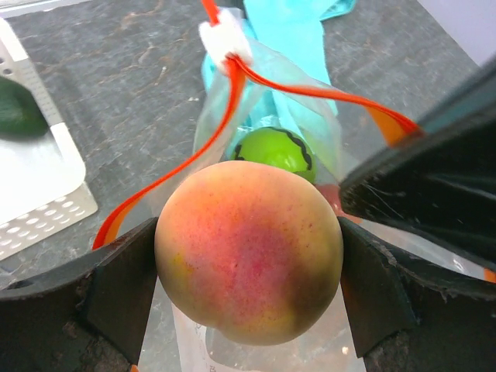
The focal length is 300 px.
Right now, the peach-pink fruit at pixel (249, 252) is 0.047 metres from the gripper tips.
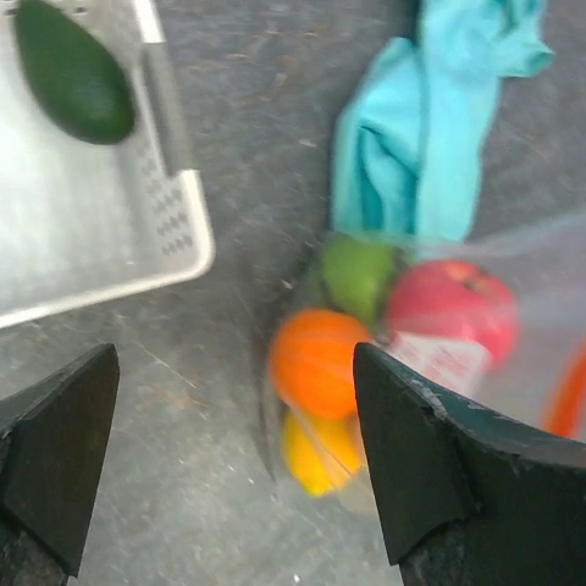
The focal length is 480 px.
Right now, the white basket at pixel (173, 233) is 0.188 metres from the gripper tips.
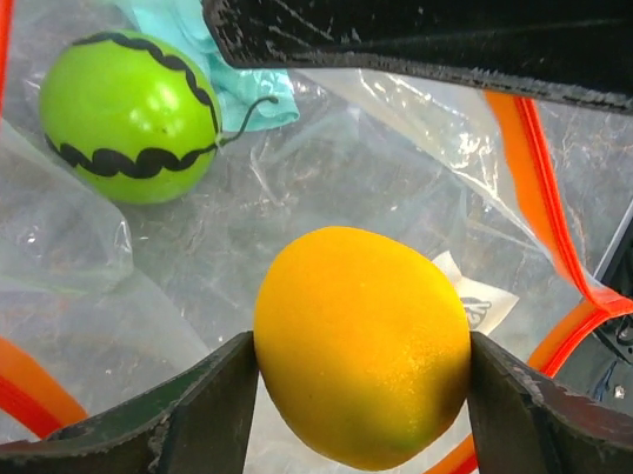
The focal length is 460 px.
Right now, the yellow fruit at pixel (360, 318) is 0.032 metres from the gripper tips.
